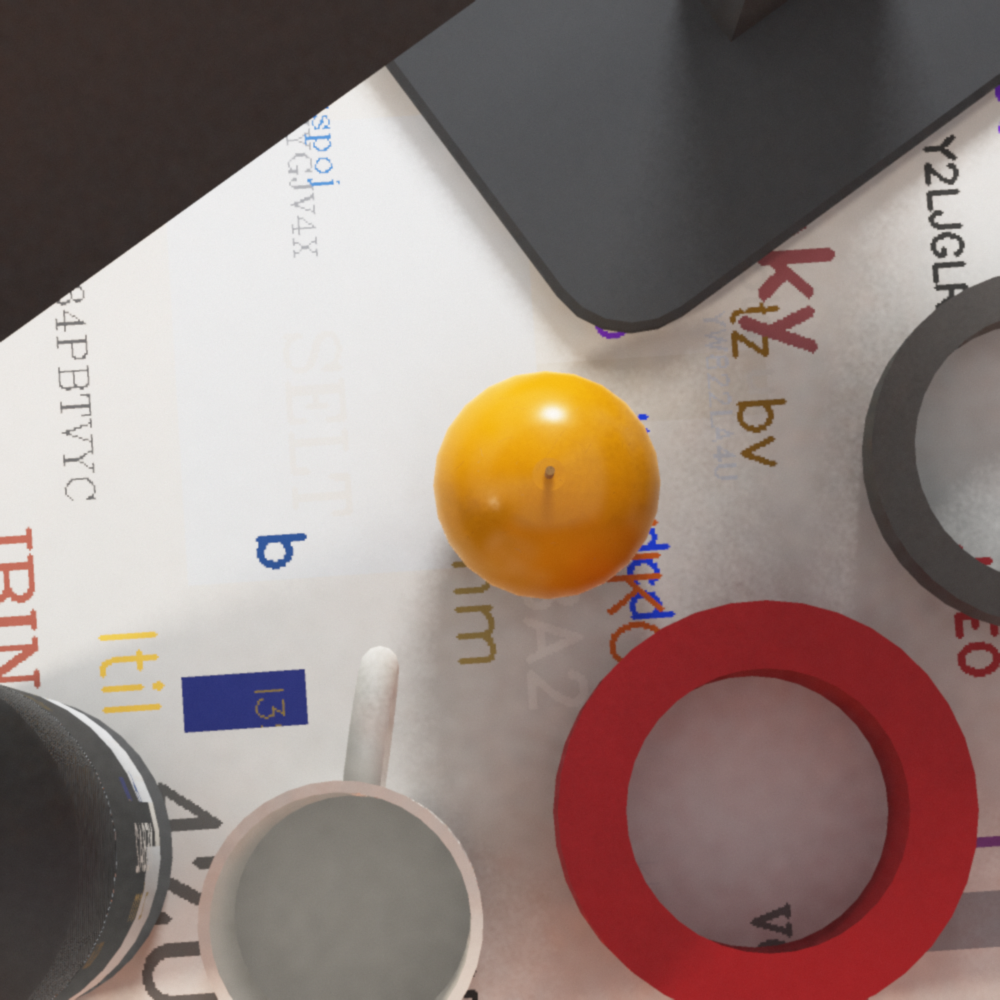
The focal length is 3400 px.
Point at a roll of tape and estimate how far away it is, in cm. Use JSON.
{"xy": [900, 747], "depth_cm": 91.0}
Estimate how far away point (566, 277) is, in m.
0.960
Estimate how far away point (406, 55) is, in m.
0.965
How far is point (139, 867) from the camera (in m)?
0.856
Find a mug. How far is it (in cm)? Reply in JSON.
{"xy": [343, 883], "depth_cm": 94.9}
